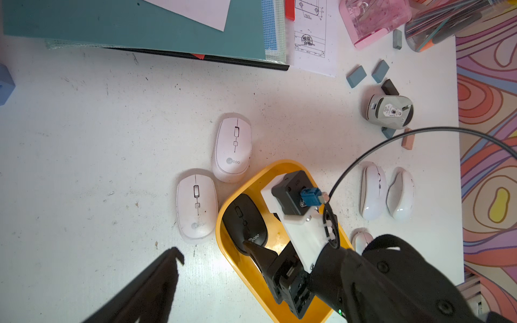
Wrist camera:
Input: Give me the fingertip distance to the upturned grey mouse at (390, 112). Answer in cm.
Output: The upturned grey mouse at (390, 112) lies roughly 41.5 cm from the fingertips.
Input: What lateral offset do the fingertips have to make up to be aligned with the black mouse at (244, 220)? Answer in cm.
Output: Taken left-right from the claw, the black mouse at (244, 220) is located 2.3 cm to the left.
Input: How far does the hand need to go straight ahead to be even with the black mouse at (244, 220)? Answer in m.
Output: Ignoring sideways offset, the black mouse at (244, 220) is ahead of the fingertips along the gripper's axis by 0.153 m.
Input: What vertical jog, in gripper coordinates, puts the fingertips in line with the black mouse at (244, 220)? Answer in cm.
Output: The up/down move of the end effector in its own frame that lines it up with the black mouse at (244, 220) is 12.5 cm down.
